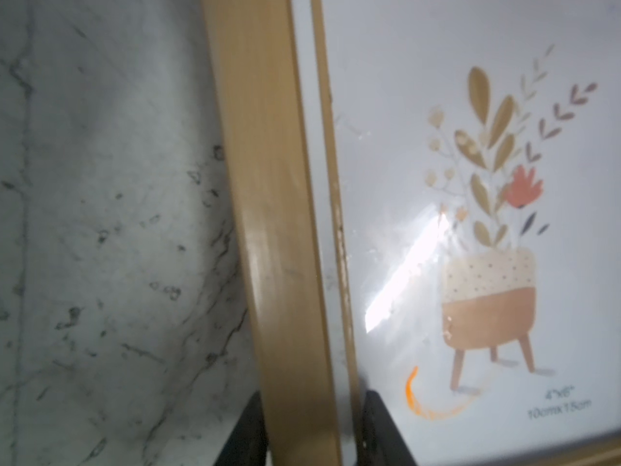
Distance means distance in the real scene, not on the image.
direct distance the spot at (38, 420)–the spot at (533, 318) = 146 millimetres.
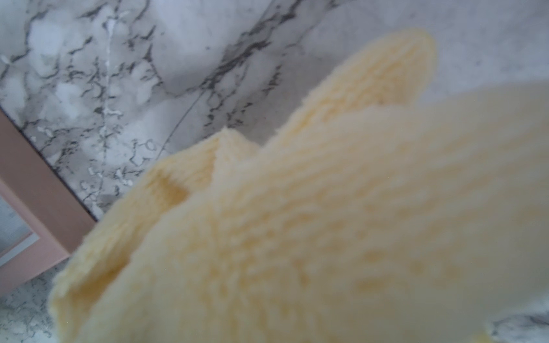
direct distance the spot at (62, 62)–the spot at (511, 60) = 189 millimetres.
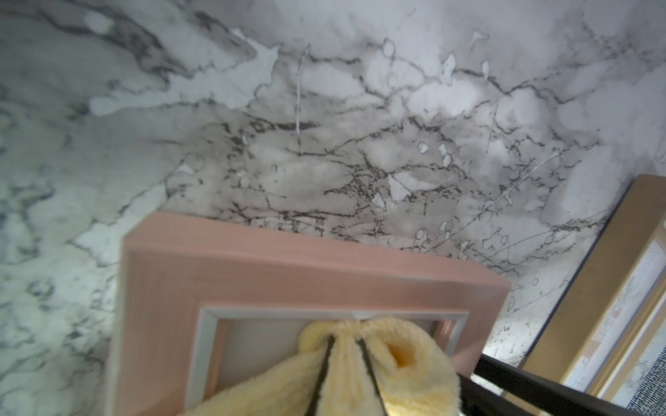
direct distance the spot at (483, 215)–the spot at (197, 16) = 134 millimetres.
